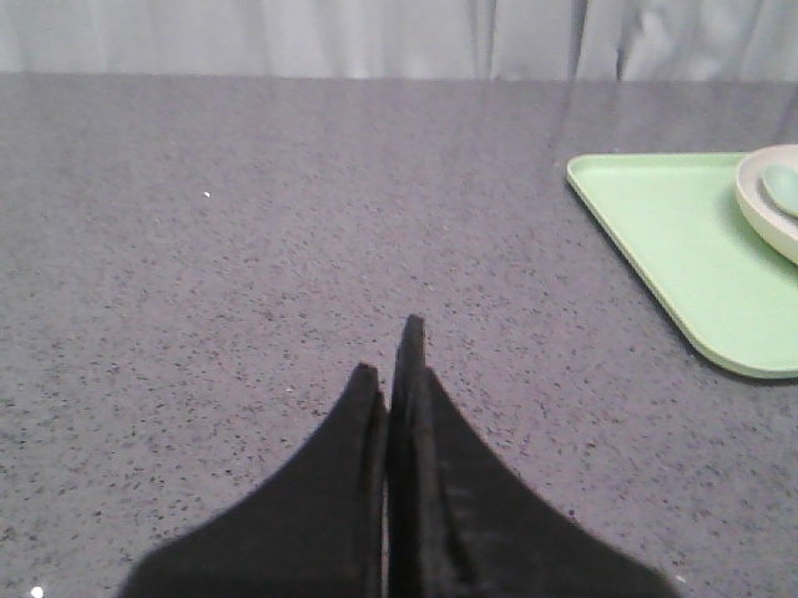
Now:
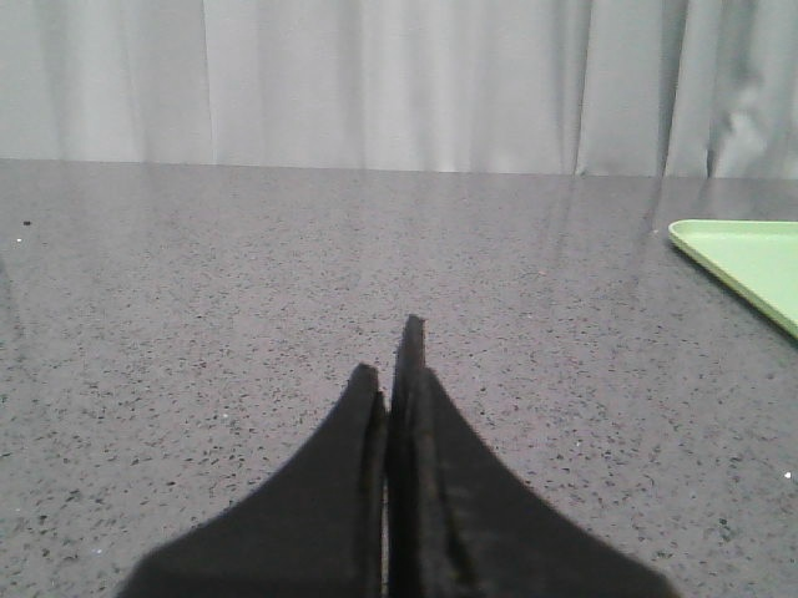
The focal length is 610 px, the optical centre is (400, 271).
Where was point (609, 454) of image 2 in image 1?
hidden
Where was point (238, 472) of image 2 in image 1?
[162, 500]
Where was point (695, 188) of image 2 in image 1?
[602, 98]
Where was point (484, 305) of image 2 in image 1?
[389, 275]
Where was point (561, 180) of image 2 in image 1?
[474, 88]
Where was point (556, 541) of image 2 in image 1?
on the gripper
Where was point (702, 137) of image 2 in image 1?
[613, 39]
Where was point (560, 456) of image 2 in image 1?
hidden
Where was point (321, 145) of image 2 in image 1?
[221, 49]
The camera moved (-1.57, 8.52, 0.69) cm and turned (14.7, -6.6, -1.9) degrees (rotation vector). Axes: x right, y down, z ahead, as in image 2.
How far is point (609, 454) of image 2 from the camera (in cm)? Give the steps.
Same point in image 1: hidden, so can't triangulate
Depth by eye ~ 25.5 cm
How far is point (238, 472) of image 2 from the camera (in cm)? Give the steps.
Same point in image 1: (162, 500)
Lens distortion: small
With the camera's turn undone = (162, 500) rotated by (-14.7, 6.6, 1.9) degrees = (202, 679)
Parallax in y = 679 - 472 = 207 px
Pixels from centre = 679 - 271 = 408 px
Depth = (focal length * move down - pixels from centre * move ahead) / parallax = (610 * 8.52 - 408 * 0.69) / 207 = (5197.2 - 281.52) / 207 = 4915.68 / 207 = 23.7 cm
